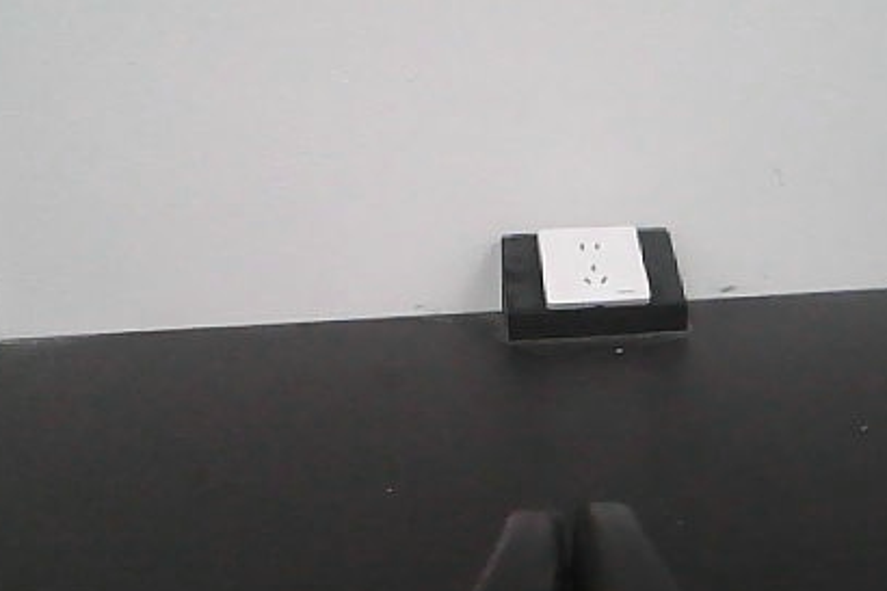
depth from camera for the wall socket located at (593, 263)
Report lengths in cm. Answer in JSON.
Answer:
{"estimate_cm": 88.4}
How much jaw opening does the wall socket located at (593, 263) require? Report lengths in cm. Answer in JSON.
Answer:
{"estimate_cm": 8.5}
